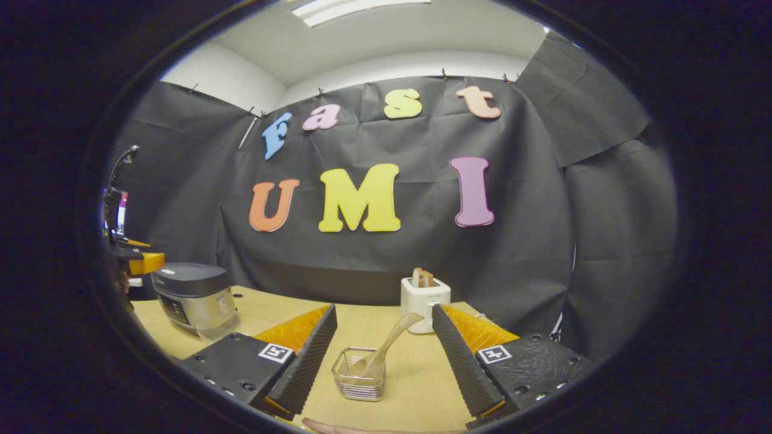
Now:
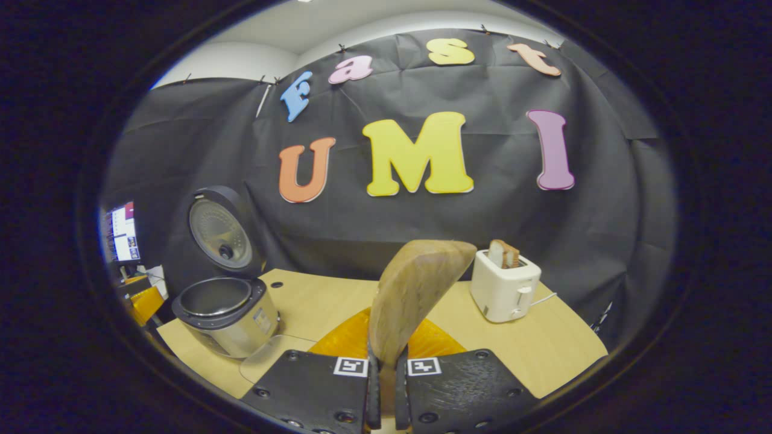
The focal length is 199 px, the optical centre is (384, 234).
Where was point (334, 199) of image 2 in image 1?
[292, 231]
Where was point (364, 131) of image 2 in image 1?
[321, 177]
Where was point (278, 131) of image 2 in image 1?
[255, 165]
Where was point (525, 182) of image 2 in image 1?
[444, 221]
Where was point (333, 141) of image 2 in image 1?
[297, 182]
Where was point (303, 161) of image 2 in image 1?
[271, 197]
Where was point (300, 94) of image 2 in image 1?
[278, 135]
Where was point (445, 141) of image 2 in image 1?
[381, 190]
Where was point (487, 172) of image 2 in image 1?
[412, 214]
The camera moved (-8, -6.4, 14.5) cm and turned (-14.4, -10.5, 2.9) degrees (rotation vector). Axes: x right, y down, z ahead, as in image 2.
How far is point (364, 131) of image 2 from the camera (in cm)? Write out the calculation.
In image 1: (321, 177)
Lens distortion: too large to triangulate
Depth ≈ 61.9 cm
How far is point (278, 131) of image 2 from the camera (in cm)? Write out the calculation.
In image 1: (255, 165)
Lens distortion: too large to triangulate
Depth ≈ 77.4 cm
